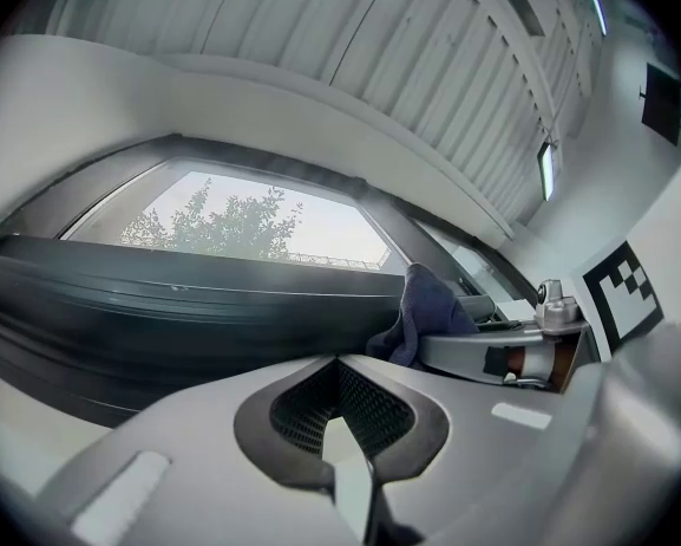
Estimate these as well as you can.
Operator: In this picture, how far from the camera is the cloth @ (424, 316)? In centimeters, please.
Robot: The camera is 14.7 cm from the cloth @ (424, 316).
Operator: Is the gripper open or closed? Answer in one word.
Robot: Open
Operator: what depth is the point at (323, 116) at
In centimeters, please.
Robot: It's about 64.7 cm away.
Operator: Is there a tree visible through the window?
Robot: Yes, there is.
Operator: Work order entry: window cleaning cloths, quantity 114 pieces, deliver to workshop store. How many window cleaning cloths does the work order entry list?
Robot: The entry lists 114 pieces.
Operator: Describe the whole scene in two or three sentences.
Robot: A wide-angle view looks past a grey gripper toward a dark-framed window set in a white wall, with a leafy tree and pale sky outside. A piece of fabric lies near the window beside some metal hardware, and a black-and-white square marker is on the right. Overhead is a white ribbed ceiling with bright lights.
